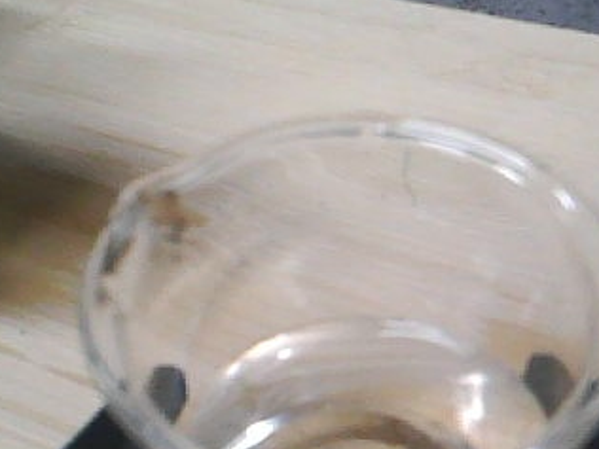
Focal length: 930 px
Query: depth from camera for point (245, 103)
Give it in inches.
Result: About 8.6 in.
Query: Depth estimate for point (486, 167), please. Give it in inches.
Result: About 7.4 in.
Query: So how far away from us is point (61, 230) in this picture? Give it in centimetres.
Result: About 18.7 cm.
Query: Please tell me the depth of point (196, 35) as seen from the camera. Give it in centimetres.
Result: About 24.7 cm.
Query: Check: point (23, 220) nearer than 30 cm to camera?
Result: Yes.
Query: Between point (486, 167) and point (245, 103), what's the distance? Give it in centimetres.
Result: About 6.1 cm.
